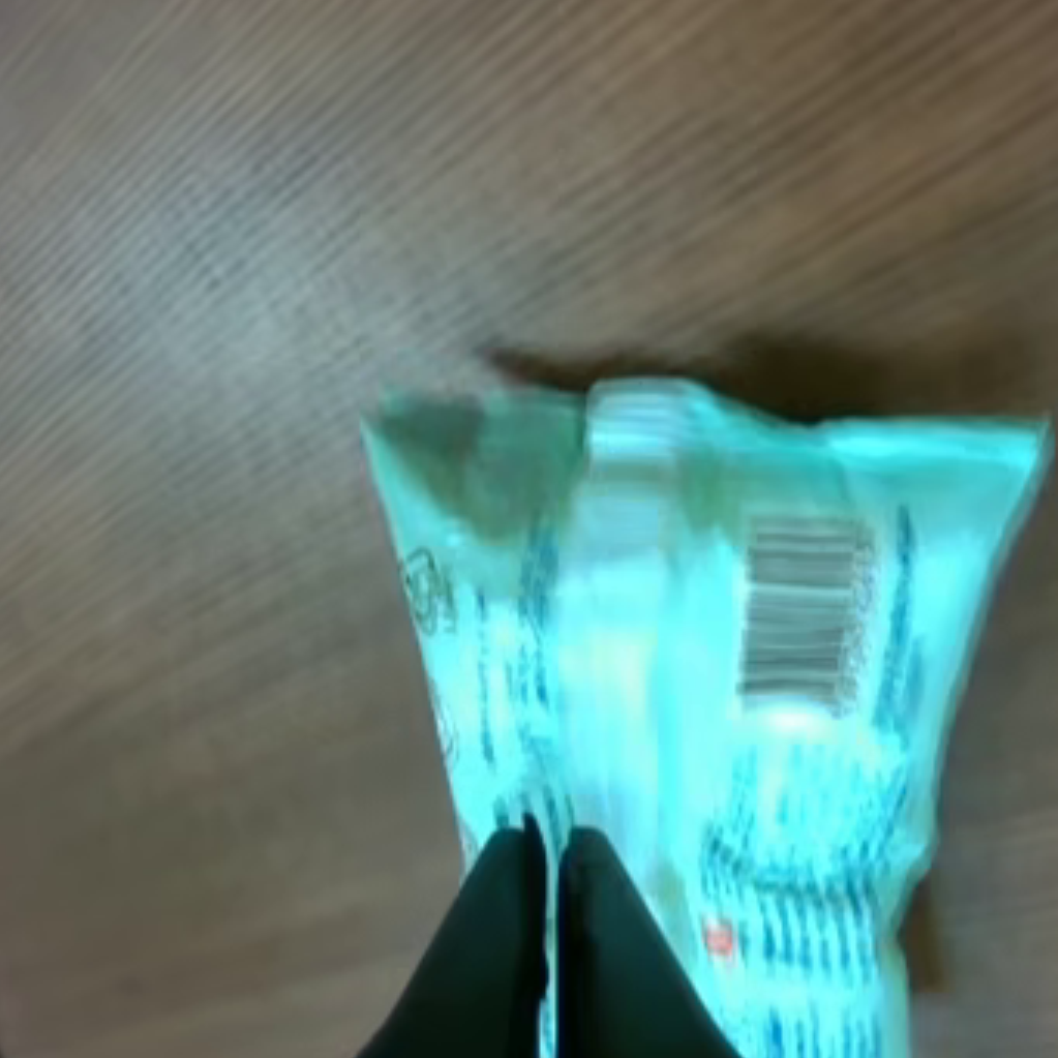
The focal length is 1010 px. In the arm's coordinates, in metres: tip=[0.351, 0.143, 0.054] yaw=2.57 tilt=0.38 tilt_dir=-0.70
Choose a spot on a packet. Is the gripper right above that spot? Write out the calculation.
Packet: at (699, 569)
Going straight down, the gripper lands at: (646, 699)
Gap right in the picture ≈ 0.005 m
Gap up in the picture ≈ 0.018 m
Picture right, in the arm's axes = (cos(yaw), sin(yaw)) = (cos(2.57), sin(2.57)) = (-0.841, 0.541)
Picture up, in the arm's axes = (-sin(yaw), cos(yaw)) = (-0.541, -0.841)
Move = gap right × picture right + gap up × picture up = 0.005 × (-0.841, 0.541) + 0.018 × (-0.541, -0.841) = (-0.014, -0.012) m
Goal = tip + move = (0.351, 0.143) + (-0.014, -0.012) = (0.337, 0.131) m
Distance to move = √((-0.014)² + (-0.012)²) = 0.018 m
Lined up (within 0.02 m)? 0.018 < 0.02, so yes
